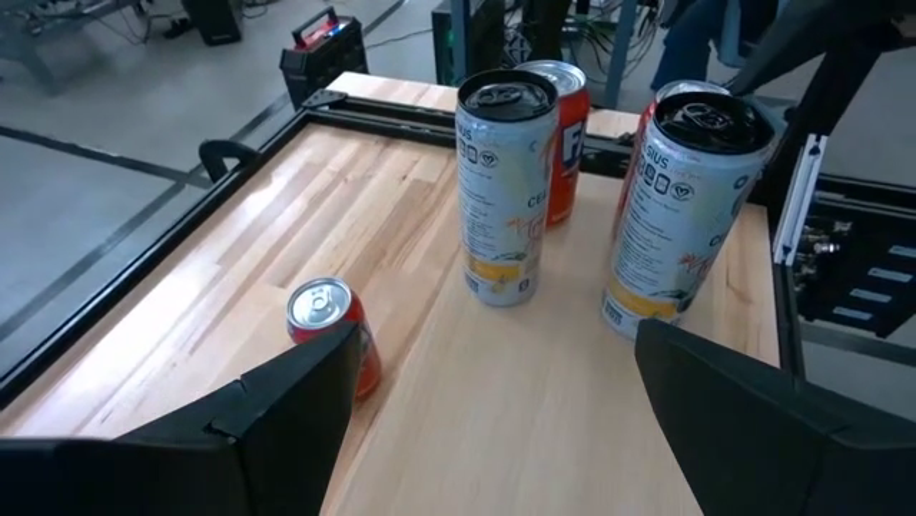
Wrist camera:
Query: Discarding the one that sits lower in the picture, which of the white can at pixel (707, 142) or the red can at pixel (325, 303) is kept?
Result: the white can
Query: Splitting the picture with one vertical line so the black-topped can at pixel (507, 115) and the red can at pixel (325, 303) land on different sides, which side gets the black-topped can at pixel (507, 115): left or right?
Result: right
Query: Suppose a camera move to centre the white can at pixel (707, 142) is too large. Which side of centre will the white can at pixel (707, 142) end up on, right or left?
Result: left
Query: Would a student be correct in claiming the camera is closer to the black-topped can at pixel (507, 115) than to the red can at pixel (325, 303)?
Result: yes
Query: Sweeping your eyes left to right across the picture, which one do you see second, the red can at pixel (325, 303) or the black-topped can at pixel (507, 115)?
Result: the black-topped can
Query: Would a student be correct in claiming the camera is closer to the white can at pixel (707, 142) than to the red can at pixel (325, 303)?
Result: yes
